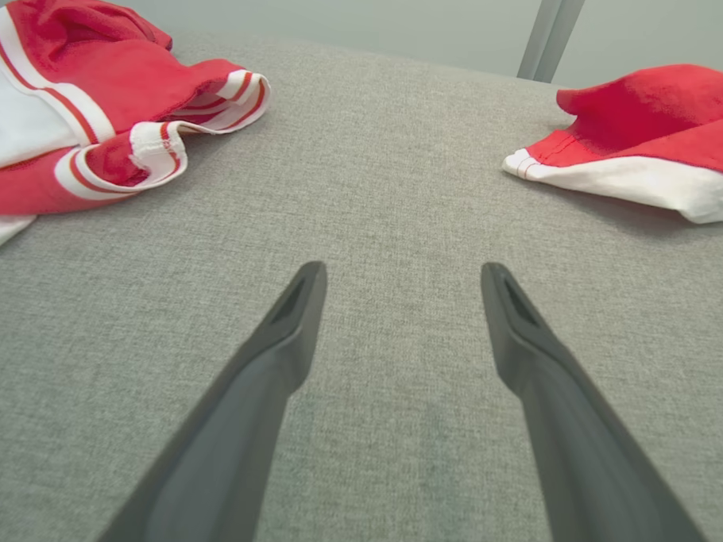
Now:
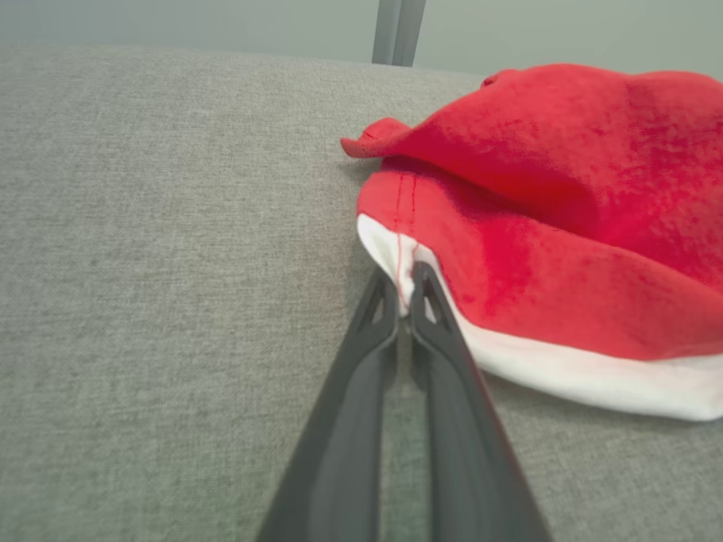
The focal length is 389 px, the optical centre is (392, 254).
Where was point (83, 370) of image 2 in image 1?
[414, 185]
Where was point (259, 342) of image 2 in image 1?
[488, 192]
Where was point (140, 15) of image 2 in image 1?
[346, 33]
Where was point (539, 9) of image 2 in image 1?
[675, 46]
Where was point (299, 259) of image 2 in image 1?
[503, 165]
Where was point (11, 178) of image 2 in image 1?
[355, 110]
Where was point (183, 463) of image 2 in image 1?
[462, 223]
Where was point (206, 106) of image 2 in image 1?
[440, 89]
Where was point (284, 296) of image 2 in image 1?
[498, 178]
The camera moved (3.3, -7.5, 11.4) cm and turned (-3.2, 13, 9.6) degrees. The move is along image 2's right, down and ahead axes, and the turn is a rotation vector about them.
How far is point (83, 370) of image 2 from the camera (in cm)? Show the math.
In image 1: (414, 185)
Lens distortion: too large to triangulate
Depth ≈ 9.2 cm
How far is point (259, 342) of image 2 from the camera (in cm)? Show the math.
In image 1: (488, 192)
Lens distortion: small
With the camera's turn undone = (488, 192) rotated by (3.2, -13, -9.6) degrees = (386, 164)
Shift in y = 164 − 342 = -178 px
Pixels from centre = 164 − 254 = -90 px
Depth = (focal length × move down − pixels from centre × move ahead) / shift = (389 × (-7.5) − (-90) × 11.4) / (-178) = (-2917.5 − (-1026)) / (-178) = -1891.5 / (-178) = 10.6 cm
